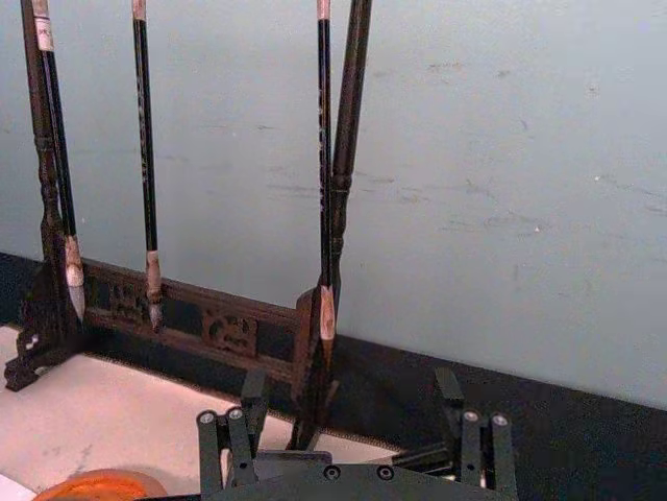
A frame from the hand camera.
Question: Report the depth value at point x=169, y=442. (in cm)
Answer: 31.0 cm.

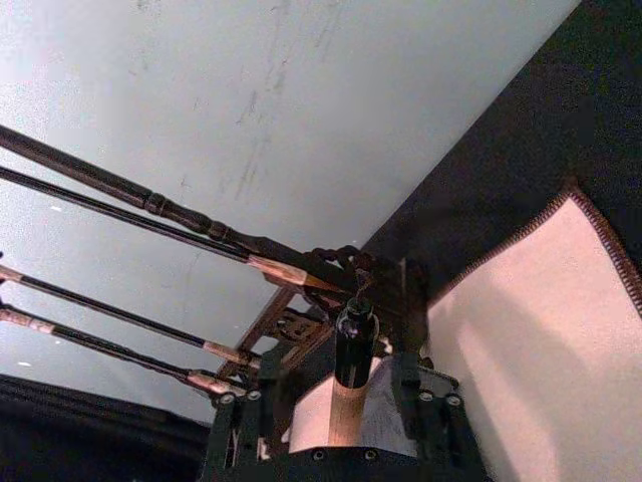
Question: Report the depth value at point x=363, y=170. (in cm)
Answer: 39.8 cm.

